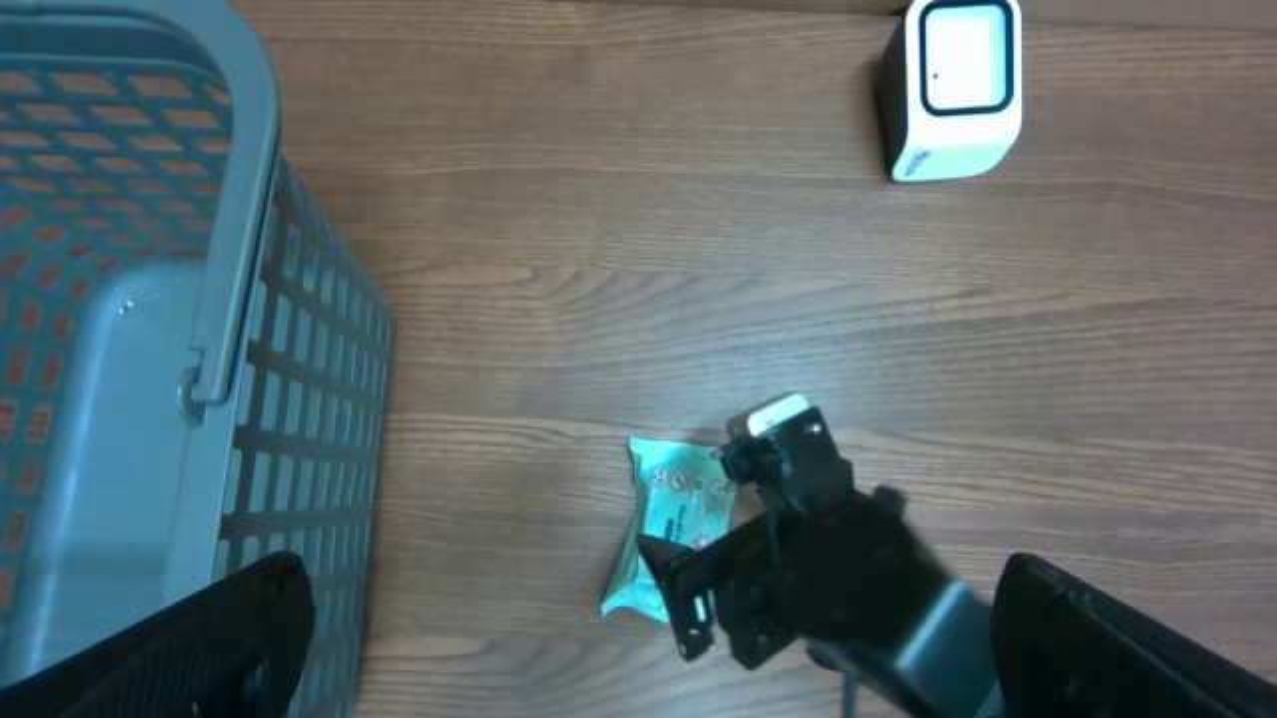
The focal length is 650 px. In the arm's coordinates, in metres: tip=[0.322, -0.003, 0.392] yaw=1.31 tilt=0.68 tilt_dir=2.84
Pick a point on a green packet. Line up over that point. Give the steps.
Green packet: at (685, 489)
Where the gripper would land: (621, 524)
Gap right in the picture ≈ 0.046 m
Gap up in the picture ≈ 0.026 m
Picture right, in the arm's axes = (cos(yaw), sin(yaw)) = (cos(1.31), sin(1.31)) = (0.258, 0.966)
Picture up, in the arm's axes = (-sin(yaw), cos(yaw)) = (-0.966, 0.258)
Move = gap right × picture right + gap up × picture up = 0.046 × (0.258, 0.966) + 0.026 × (-0.966, 0.258) = (-0.013, 0.051) m
Goal = tip + move = (0.322, -0.003) + (-0.013, 0.051) = (0.309, 0.048) m
Distance to move = √((-0.013)² + 0.051²) = 0.053 m
Already lined up (within 0.02 m)? 0.053 ≥ 0.02, so no
